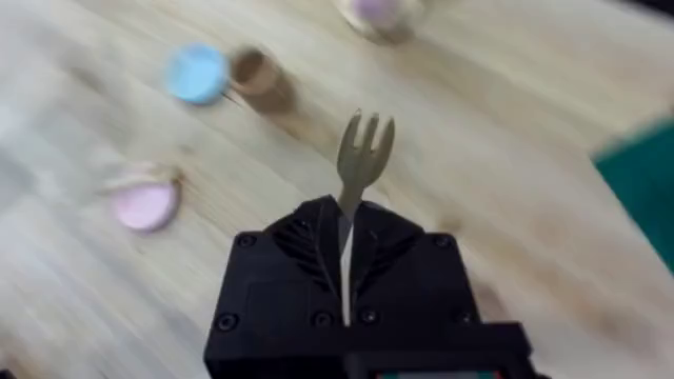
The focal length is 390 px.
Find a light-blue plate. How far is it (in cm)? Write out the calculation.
Pixel: (197, 74)
Opposite edges: (189, 102), (208, 46)
Size in the image = √((208 - 189)² + (102 - 46)²) = 59 px
Real size ≈ 7.8 cm
Depth = focal length · real size / size in the image = 390 · 7.8 / 59 = 51.6 cm
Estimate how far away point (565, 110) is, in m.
0.409
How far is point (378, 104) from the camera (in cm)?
44.7
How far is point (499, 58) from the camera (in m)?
0.435
